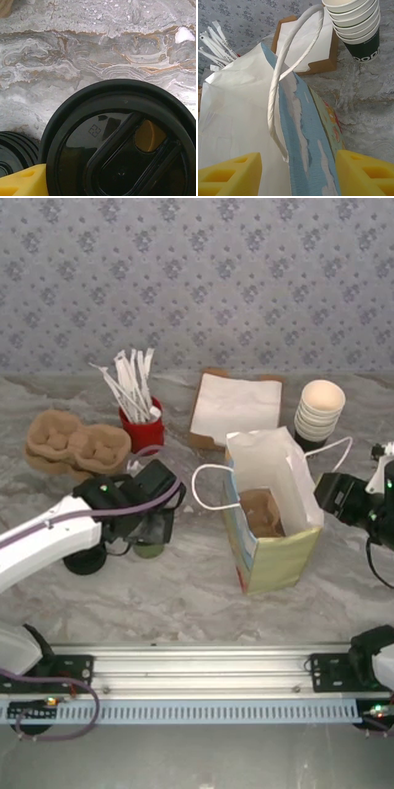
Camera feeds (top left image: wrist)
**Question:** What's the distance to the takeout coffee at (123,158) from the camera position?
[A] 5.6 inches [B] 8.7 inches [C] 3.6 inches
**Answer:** C

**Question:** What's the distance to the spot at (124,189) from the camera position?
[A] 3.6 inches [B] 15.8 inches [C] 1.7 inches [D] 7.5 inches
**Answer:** A

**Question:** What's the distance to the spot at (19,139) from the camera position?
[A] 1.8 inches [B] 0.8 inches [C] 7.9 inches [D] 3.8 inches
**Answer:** C

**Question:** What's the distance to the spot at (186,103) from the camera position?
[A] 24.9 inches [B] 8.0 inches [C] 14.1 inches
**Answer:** B

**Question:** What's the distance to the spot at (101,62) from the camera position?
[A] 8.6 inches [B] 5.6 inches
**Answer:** A

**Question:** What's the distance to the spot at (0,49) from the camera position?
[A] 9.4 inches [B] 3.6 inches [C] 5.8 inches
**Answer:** A

